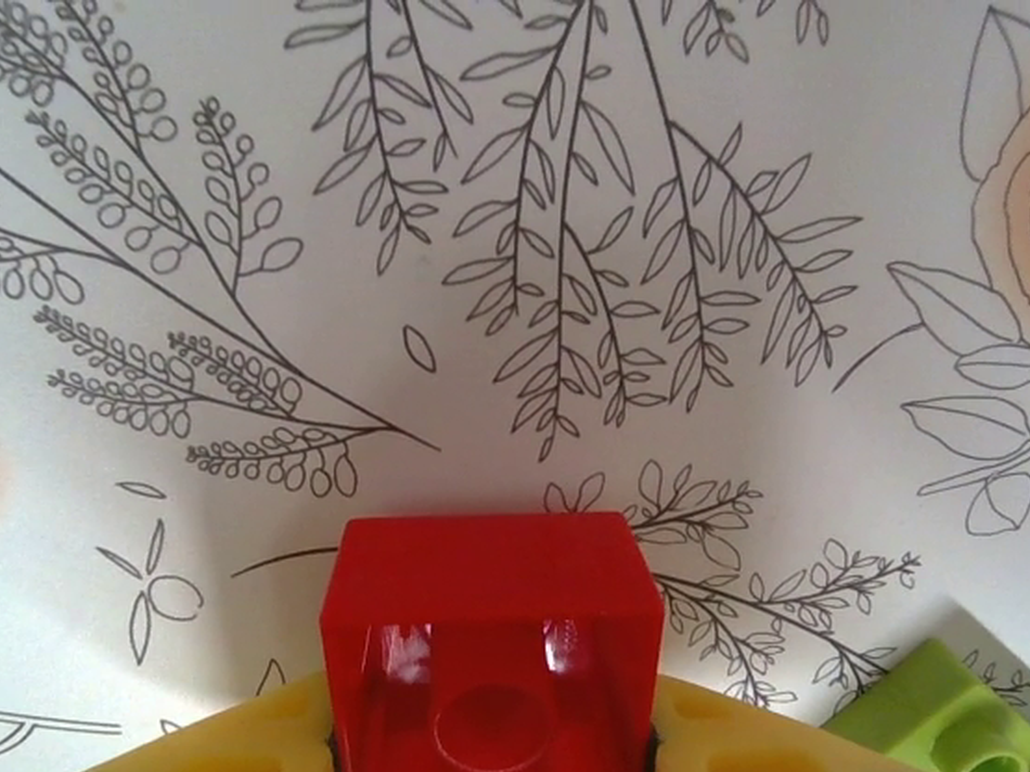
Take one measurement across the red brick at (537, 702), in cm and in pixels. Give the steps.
Physical span ~ 3.2 cm
Edges: (331, 702), (652, 702)
Span in the image = 652 - 331 = 321 px
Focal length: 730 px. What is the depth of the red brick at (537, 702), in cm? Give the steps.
Depth = focal length * physical span / span in the image = 730 * 3.2 / 321 = 7.3 cm
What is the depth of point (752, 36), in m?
0.07
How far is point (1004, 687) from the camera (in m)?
0.10
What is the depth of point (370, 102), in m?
0.07
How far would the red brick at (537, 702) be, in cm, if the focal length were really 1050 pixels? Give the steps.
Depth = focal length * physical span / span in the image = 1050 * 3.2 / 321 = 10.5 cm
